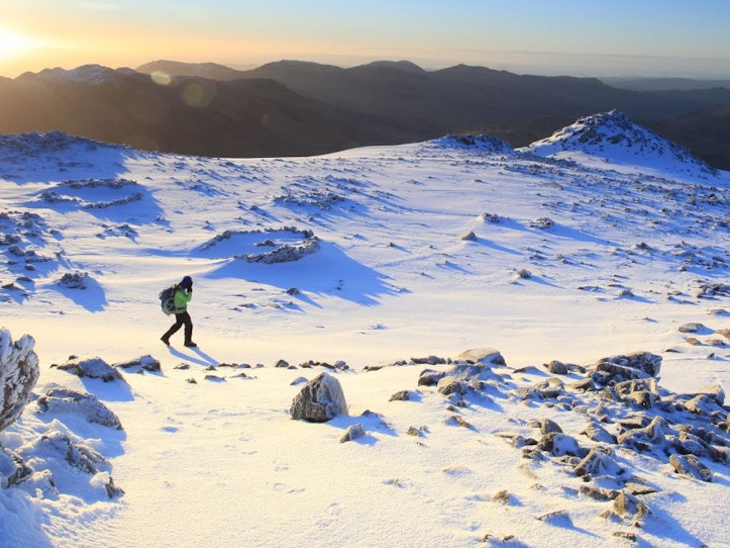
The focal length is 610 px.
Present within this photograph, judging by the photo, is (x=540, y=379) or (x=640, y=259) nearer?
(x=540, y=379)

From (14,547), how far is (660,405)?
6142 millimetres

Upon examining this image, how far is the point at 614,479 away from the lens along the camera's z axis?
16.4 ft

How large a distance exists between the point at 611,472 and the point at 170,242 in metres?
16.8

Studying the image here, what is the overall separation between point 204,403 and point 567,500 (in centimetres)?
442

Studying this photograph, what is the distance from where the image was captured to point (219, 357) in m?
11.1

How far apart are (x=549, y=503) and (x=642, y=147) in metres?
51.4

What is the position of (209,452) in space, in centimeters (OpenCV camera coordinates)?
(-142, 165, 587)

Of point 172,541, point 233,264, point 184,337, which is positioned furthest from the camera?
point 233,264

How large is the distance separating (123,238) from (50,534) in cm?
1707

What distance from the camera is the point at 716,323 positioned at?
39.5 feet

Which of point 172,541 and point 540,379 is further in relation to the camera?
point 540,379

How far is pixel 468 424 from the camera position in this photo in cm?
646

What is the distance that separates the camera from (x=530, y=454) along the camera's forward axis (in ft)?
18.2

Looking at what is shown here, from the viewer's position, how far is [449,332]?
12840 mm

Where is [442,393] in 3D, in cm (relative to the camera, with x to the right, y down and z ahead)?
(97, 145, 741)

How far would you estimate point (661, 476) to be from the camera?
516 cm

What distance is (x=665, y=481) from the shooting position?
5.06 meters

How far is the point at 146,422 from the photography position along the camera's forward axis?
6626 millimetres

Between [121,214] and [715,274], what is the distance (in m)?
19.6

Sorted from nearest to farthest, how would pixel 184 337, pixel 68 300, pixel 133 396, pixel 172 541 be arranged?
pixel 172 541 → pixel 133 396 → pixel 184 337 → pixel 68 300

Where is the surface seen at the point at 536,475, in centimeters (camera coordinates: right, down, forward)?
(148, 172, 518)

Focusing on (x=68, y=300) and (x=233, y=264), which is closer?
(x=68, y=300)
